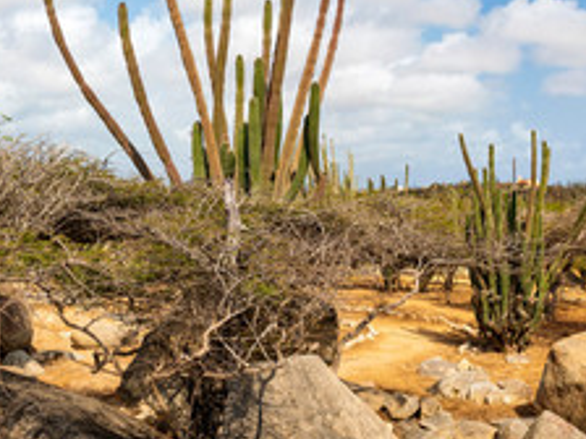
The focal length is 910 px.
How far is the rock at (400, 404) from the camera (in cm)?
803.1
